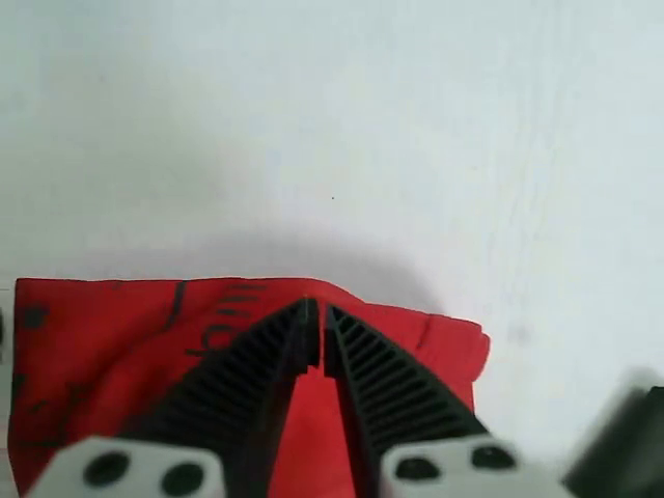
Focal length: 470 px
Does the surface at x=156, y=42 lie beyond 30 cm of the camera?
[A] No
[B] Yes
A
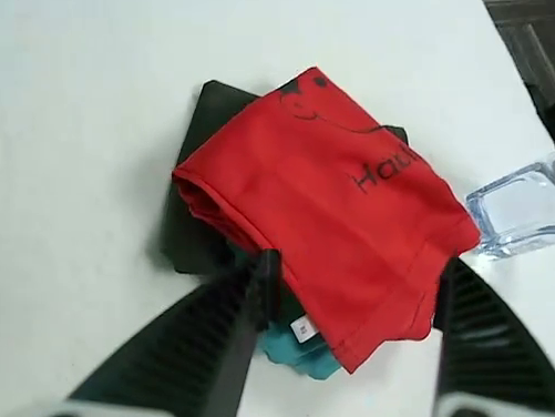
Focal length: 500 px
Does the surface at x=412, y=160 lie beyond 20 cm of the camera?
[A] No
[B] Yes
B
